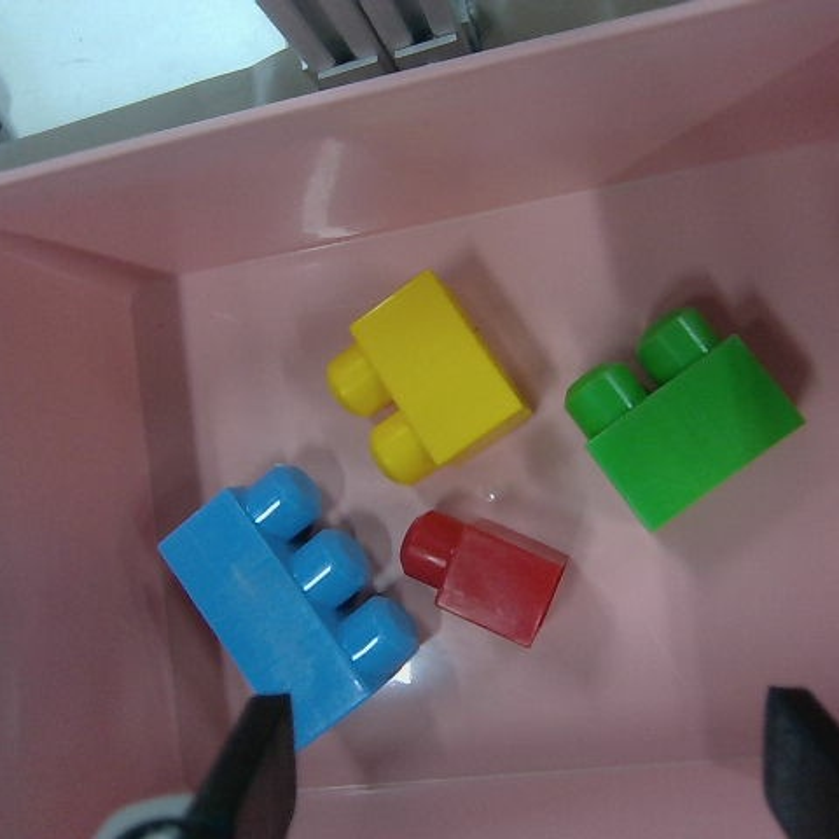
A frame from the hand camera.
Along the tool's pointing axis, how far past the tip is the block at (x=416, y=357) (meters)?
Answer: 0.143
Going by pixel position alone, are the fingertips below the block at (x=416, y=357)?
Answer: yes
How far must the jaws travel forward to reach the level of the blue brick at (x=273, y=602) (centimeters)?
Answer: 13.8
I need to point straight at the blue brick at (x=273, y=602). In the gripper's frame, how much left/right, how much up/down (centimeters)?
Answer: 8.3 left, then 2.5 down
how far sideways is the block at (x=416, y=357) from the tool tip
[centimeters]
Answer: 3.0 left
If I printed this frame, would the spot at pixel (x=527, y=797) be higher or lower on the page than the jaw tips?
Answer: lower
